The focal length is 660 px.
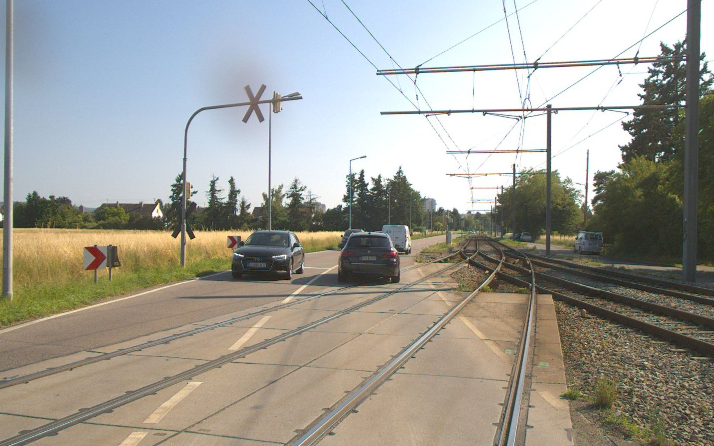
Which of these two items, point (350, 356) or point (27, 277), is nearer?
point (350, 356)

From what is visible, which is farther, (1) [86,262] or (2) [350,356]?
(1) [86,262]

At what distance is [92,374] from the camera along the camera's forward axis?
7006mm

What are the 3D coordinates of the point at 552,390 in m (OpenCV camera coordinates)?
(1.88, 1.55, 6.33)

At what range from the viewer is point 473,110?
24.4m

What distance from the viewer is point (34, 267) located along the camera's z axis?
14.8m

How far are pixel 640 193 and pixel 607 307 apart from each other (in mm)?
34724

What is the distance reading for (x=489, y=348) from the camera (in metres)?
8.60

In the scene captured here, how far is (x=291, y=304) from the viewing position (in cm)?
1354

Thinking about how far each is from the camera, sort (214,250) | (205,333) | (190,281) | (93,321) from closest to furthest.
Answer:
(205,333) < (93,321) < (190,281) < (214,250)

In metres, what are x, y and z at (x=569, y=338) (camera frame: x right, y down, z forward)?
(3.08, 1.60, 9.52)

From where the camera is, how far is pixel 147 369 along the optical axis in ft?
23.8

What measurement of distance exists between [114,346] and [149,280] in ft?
28.0

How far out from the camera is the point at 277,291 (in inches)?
634

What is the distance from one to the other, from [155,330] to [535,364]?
5.61m

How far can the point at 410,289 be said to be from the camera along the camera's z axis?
17.6 meters

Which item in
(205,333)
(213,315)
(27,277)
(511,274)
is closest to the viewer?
(205,333)

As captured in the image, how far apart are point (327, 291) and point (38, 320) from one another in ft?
24.7

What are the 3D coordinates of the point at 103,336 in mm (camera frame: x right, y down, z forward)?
(-3615, 1538, 9390)

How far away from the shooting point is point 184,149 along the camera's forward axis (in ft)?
72.8

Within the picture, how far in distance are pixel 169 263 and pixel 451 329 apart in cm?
1538

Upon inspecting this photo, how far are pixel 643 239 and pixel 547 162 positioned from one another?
946 cm

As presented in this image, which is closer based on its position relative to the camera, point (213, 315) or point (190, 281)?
point (213, 315)
